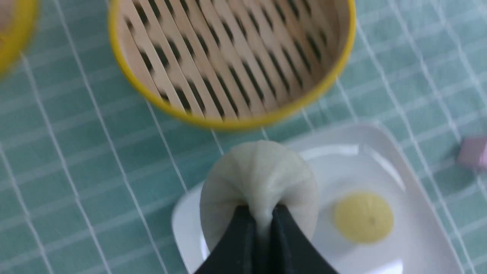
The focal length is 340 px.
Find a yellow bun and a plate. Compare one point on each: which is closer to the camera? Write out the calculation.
Yellow bun: pixel (364, 216), depth: about 30.9 cm
Plate: pixel (352, 154), depth: about 35.2 cm
Comparison: 30.9 < 35.2
Answer: yellow bun
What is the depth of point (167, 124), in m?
0.35
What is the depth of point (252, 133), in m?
0.35
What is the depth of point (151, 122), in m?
0.35
